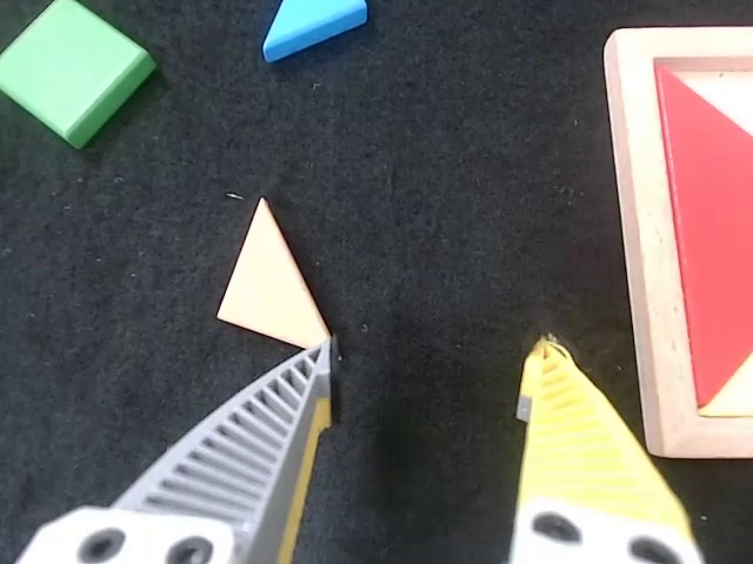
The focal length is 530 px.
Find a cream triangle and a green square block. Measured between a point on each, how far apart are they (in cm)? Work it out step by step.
Cream triangle: at (272, 288), depth ≈ 14.1 cm
Green square block: at (74, 69), depth ≈ 15.5 cm
Gap across the image ≈ 8.6 cm
Depth gap = 15.5 - 14.1 = 1.4 cm
Straight-line distance = sqrt(gap across the image^2 + depth gap^2) = sqrt(8.6^2 + 1.4^2) = 8.7 cm
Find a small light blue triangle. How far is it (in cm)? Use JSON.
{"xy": [315, 21], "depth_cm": 16.0}
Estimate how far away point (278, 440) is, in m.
0.095
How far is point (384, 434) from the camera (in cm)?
14.1
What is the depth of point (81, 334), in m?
0.148
